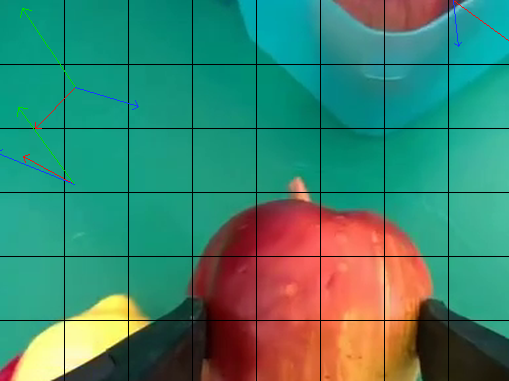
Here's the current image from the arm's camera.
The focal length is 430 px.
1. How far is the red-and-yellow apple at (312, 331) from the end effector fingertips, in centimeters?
1.1 cm
